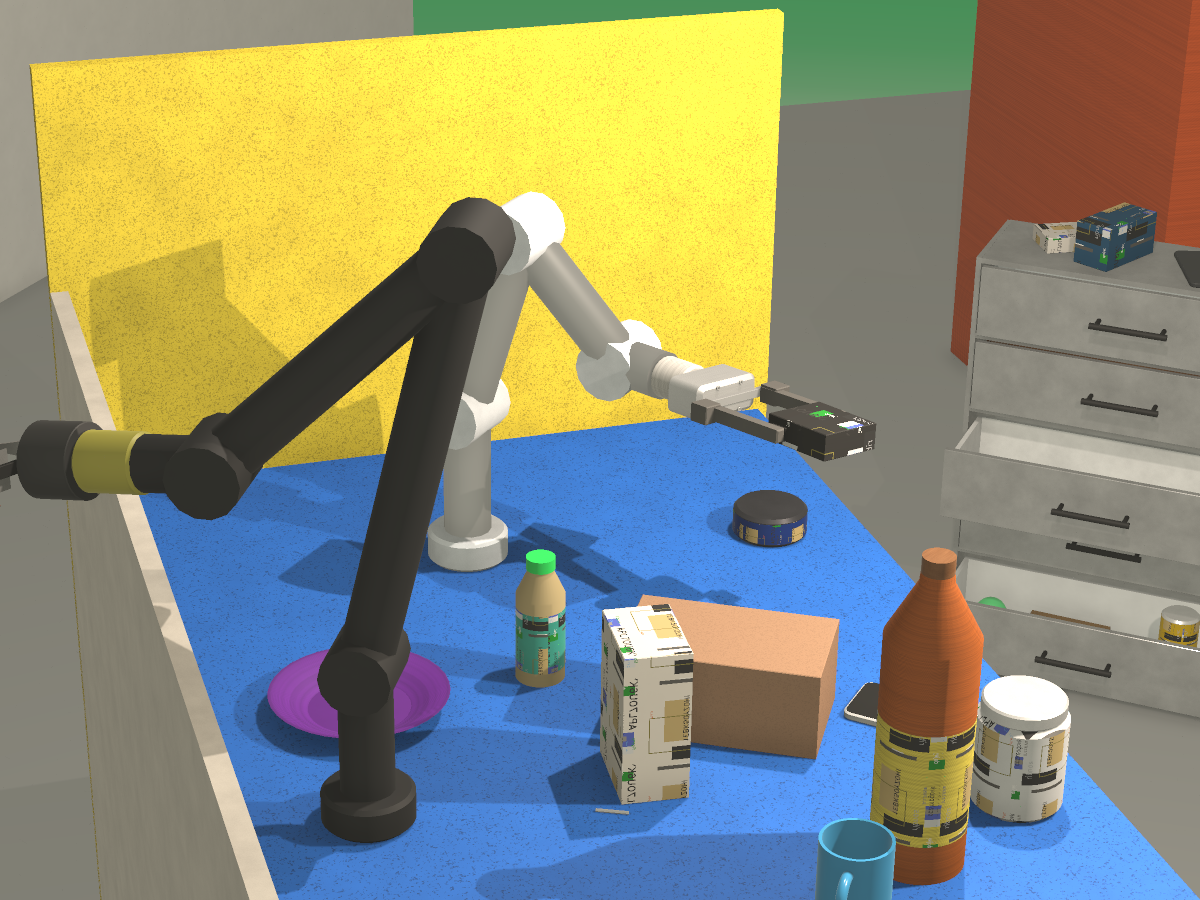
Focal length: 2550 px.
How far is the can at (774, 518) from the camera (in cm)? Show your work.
Real span ~ 8.2 cm
Opposite edges: (733, 518), (806, 518)
Span in the image = 806 - 733 = 73 px
Depth = focal length * real span / span in the image = 2550 * 8.2 / 73 = 286.4 cm
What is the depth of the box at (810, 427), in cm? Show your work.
Real span ~ 10.4 cm
Opposite edges: (772, 413), (870, 449)
Span in the image = sqrt((870 - 772)**2 + (449 - 413)**2) = 104 px
Depth = focal length * real span / span in the image = 2550 * 10.4 / 104 = 255.0 cm
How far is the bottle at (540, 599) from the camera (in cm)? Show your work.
Real span ~ 14.4 cm
Opposite edges: (540, 550), (540, 686)
Span in the image = 686 - 550 = 136 px
Depth = focal length * real span / span in the image = 2550 * 14.4 / 136 = 270.0 cm
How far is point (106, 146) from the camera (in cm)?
283.4
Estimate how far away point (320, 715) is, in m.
2.535
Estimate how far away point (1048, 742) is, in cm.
234.5
